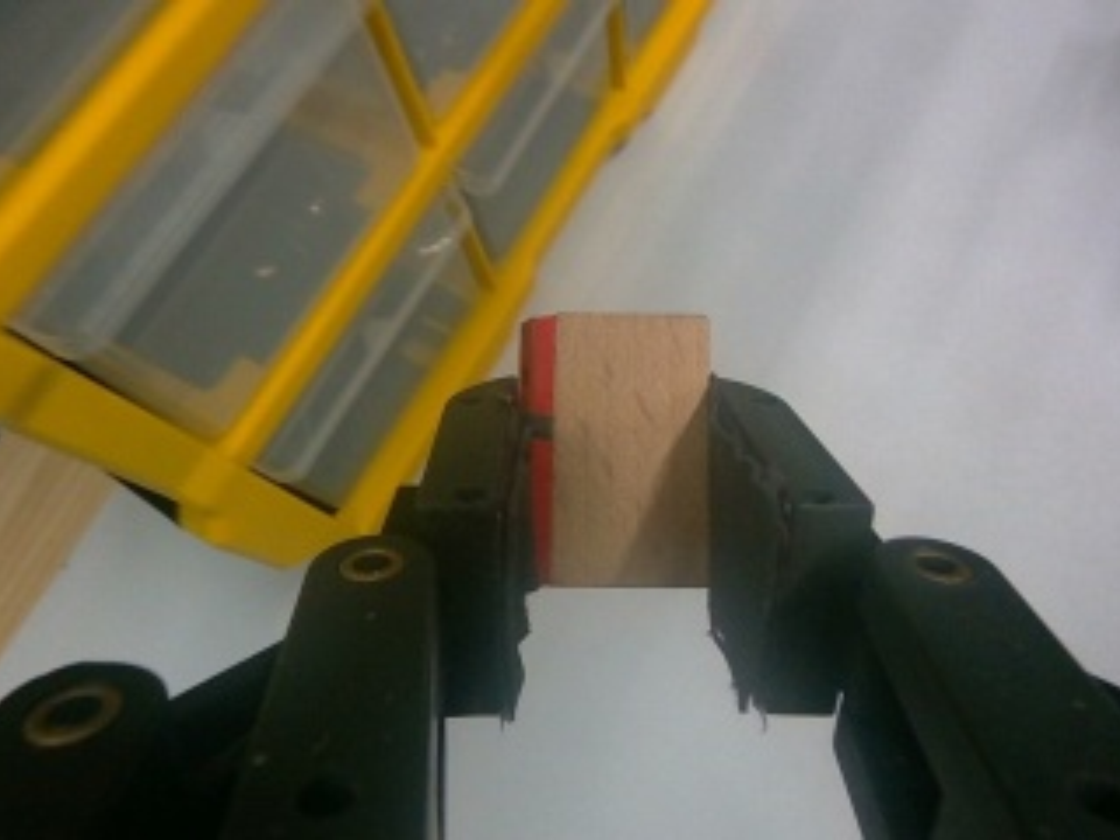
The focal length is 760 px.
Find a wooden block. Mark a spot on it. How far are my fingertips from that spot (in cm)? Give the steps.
Where the fingertips would meet: at (604, 471), depth: about 11.4 cm
Wooden block: at (624, 449), depth: about 8.7 cm
Ahead = object depth - fingertip depth = 8.7 - 11.4 = -2.7 cm
Right of the fingertips: about 0.0 cm
Down from the fingertips: about -0.4 cm
Total distance = sqrt(ahead^2 + right^2 + down^2) = sqrt((-2.7)^2 + 0.0^2 + (-0.4)^2) = 2.7 cm
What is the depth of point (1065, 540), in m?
0.292
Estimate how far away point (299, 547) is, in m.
0.265
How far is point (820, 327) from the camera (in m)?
0.336
